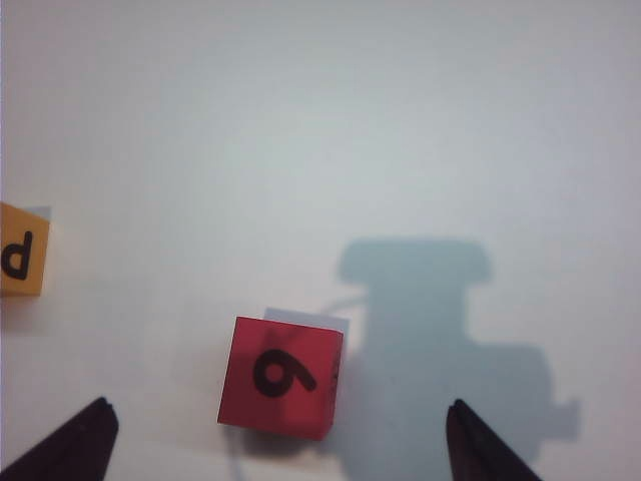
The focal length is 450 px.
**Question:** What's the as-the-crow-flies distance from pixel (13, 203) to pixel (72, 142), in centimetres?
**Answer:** roughly 5.8 centimetres

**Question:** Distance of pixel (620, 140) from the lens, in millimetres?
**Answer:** 283 millimetres.

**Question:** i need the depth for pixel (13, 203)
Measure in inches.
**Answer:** Roughly 12.5 inches from the viewpoint.

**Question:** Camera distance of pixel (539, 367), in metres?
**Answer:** Depth: 0.255 metres.

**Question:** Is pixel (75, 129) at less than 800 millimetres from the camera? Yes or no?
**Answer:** Yes.

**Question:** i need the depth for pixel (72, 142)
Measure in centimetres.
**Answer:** It's roughly 32.4 centimetres from the lens.

